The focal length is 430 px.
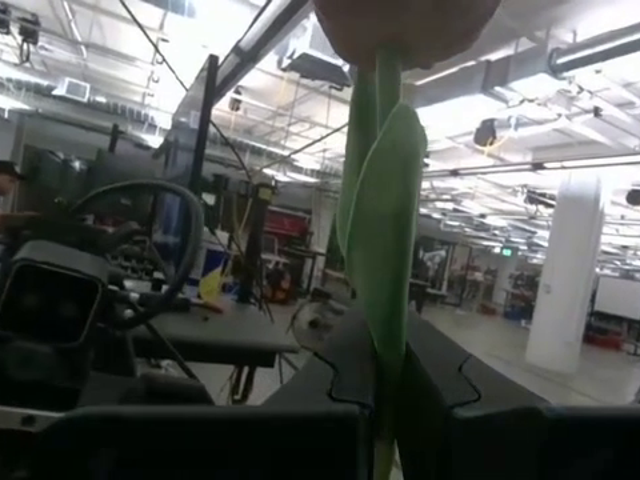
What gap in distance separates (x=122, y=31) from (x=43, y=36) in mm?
1014

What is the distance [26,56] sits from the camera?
447.3 cm

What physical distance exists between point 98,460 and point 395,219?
0.06 metres

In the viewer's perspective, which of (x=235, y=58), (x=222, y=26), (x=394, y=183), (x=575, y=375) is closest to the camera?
(x=394, y=183)

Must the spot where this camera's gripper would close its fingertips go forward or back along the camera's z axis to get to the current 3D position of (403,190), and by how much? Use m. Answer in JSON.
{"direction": "back", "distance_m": 0.029}

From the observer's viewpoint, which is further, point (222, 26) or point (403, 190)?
point (222, 26)

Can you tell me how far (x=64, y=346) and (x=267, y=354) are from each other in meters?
0.75

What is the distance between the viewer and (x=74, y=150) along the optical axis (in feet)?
15.23

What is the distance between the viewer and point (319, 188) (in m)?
4.86

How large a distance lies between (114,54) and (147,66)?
36.3 cm

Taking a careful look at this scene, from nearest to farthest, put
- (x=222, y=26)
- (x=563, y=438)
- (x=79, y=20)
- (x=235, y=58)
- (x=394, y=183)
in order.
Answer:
1. (x=563, y=438)
2. (x=394, y=183)
3. (x=235, y=58)
4. (x=222, y=26)
5. (x=79, y=20)

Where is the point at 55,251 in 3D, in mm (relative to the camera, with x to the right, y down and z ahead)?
(-147, 6, 245)

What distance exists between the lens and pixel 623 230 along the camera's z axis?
455.5cm

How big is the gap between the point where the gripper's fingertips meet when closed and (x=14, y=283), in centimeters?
20.9

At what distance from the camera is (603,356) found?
4.76 meters

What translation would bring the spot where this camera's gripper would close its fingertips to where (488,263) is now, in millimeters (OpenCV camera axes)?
(1991, 259, 4934)

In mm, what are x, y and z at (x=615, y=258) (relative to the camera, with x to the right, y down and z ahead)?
(3265, 200, 4610)

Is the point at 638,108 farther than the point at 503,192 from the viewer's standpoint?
No

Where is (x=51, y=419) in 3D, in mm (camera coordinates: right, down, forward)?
(-133, 89, 218)

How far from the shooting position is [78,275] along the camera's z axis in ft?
0.78

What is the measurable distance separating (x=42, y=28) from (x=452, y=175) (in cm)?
457.4

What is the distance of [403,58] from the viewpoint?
0.09 meters

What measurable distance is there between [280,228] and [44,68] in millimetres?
2934

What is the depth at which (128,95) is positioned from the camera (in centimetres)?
463.3

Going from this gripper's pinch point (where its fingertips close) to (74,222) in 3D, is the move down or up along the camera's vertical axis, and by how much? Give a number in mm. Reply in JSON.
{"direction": "up", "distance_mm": 30}

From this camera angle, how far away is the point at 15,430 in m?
0.21

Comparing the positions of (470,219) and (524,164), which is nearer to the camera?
(524,164)
